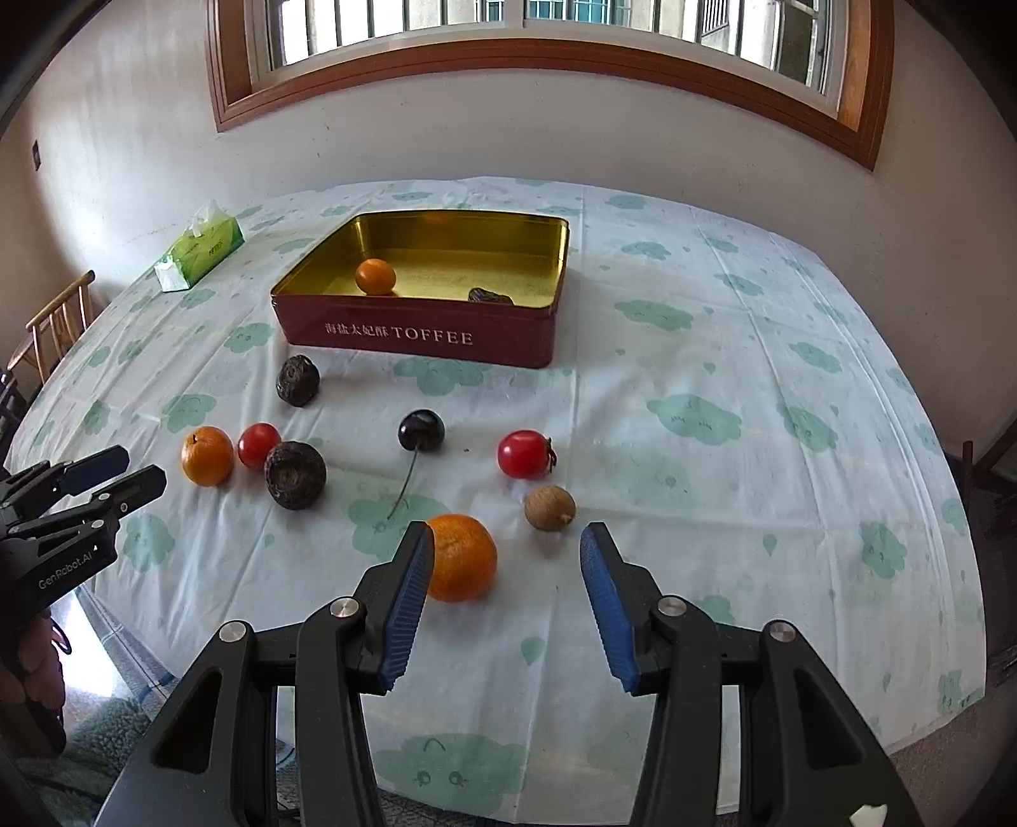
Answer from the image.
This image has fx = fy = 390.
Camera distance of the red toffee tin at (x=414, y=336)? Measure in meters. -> 0.275 m
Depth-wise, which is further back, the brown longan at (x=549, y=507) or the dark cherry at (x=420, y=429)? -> The dark cherry
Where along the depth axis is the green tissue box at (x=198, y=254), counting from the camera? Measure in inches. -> 15.4 in
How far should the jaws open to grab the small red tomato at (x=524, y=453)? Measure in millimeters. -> 32 mm
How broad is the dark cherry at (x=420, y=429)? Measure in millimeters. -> 28 mm
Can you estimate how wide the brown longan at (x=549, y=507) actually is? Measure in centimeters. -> 2.6 cm
